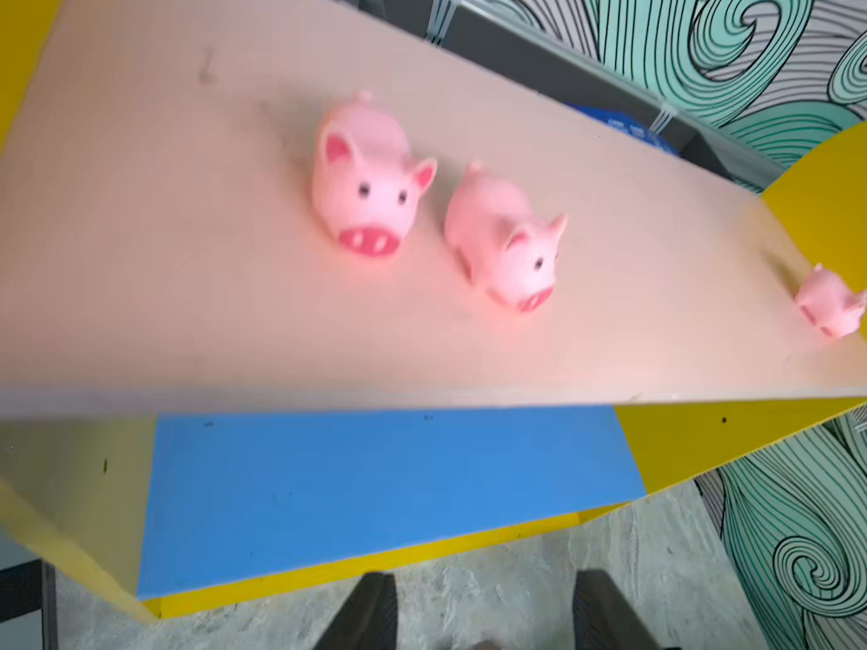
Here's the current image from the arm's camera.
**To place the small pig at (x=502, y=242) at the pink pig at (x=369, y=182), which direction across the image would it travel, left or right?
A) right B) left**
B) left

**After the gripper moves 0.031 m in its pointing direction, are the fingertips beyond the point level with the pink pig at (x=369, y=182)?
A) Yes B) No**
B) No

